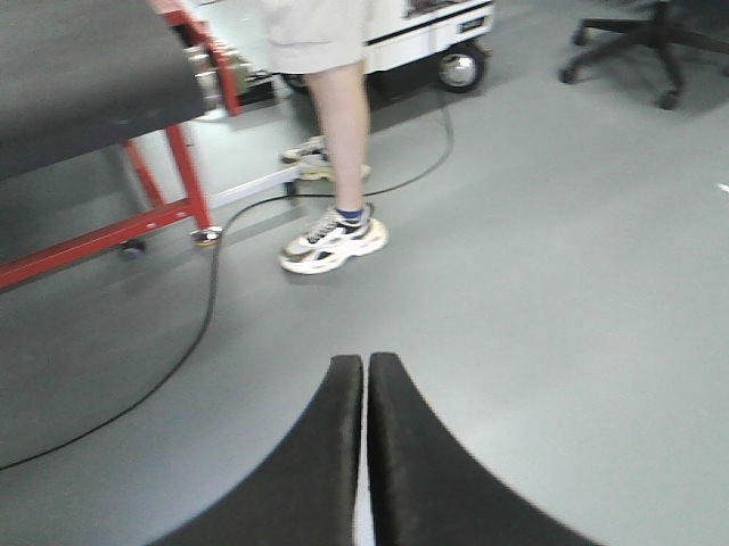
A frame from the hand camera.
larger camera distance the point at (644,99) or the point at (139,110) ... The point at (644,99)
deeper object, the point at (439,329) vs the point at (600,76) ... The point at (600,76)
Euclidean the point at (519,407)–the point at (139,110) ... 0.93 metres
dist the point at (439,329) to the point at (458,237) ... 0.34 metres
distance from the point at (600,76) to the point at (472,46) ... 0.54 metres
nearest pick (the point at (519,407), the point at (458,237)) ... The point at (519,407)
camera-to-point at (472,46) distance ... 2.06 metres
